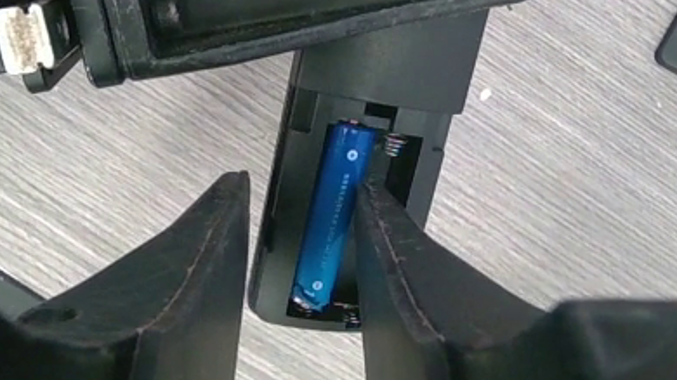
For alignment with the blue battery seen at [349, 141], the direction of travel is right.
